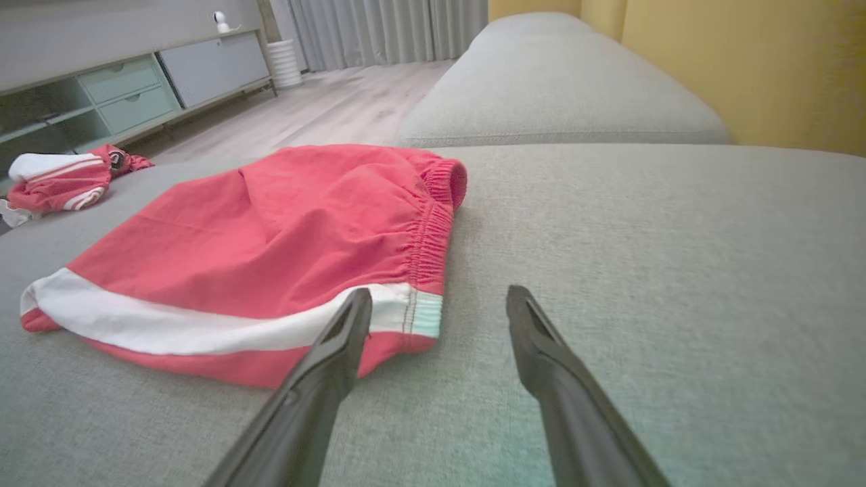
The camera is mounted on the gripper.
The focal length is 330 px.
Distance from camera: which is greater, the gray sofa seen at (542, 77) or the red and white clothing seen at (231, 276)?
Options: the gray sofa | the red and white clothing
the gray sofa
